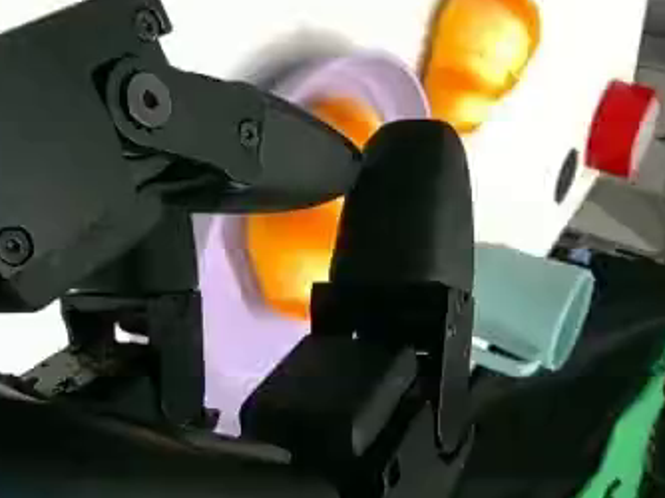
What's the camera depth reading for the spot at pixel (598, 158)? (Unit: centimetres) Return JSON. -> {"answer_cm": 81.9}
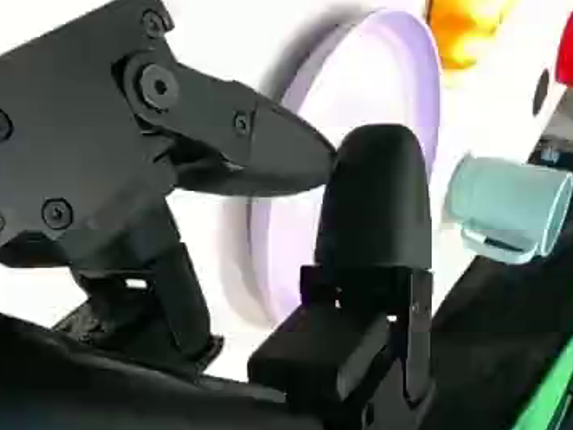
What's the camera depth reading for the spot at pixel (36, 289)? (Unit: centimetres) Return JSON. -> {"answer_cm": 23.7}
